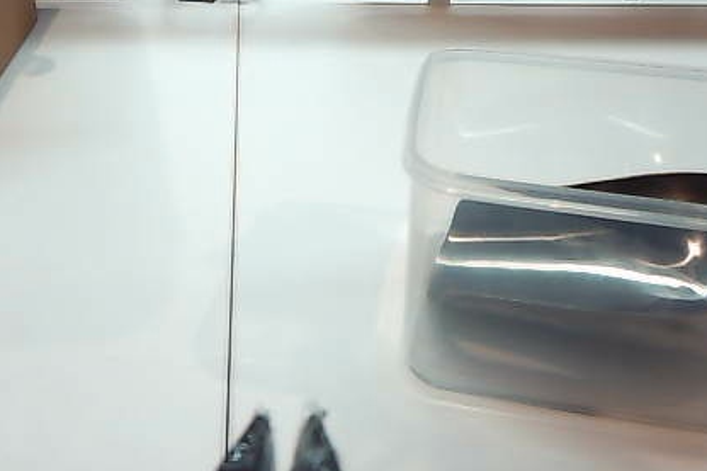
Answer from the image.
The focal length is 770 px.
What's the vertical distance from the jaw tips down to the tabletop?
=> 164 mm.
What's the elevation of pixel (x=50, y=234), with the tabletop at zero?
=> 0 mm.
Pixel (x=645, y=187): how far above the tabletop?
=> 44 mm.
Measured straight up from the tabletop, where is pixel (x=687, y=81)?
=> 96 mm.
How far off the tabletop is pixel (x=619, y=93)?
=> 84 mm.
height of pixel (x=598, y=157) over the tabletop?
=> 48 mm.
